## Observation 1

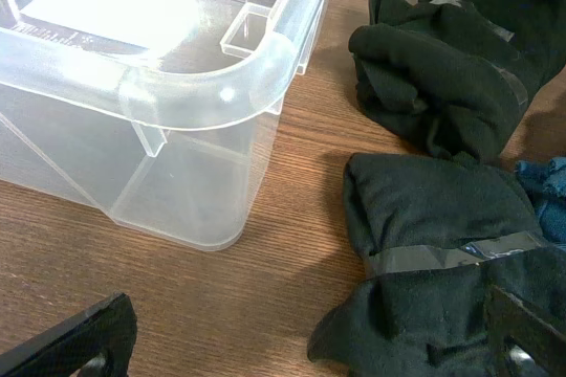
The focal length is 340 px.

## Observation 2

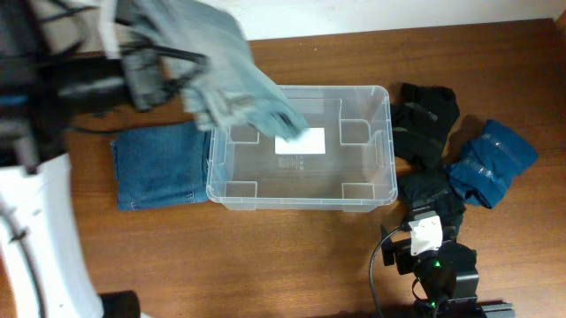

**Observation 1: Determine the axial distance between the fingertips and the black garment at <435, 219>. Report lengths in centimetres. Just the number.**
9.0

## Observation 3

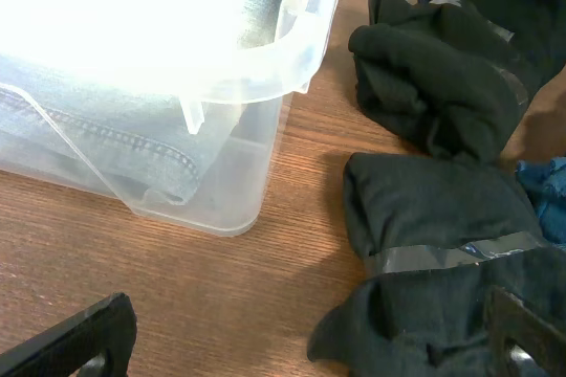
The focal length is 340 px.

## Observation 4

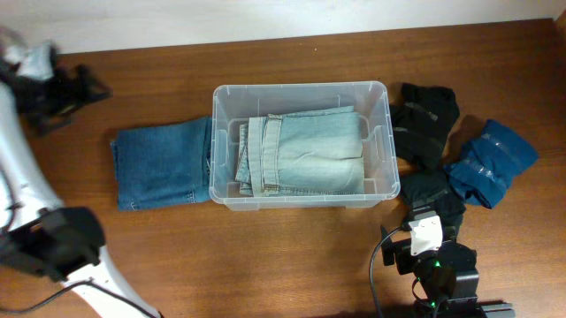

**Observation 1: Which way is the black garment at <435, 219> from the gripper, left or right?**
right

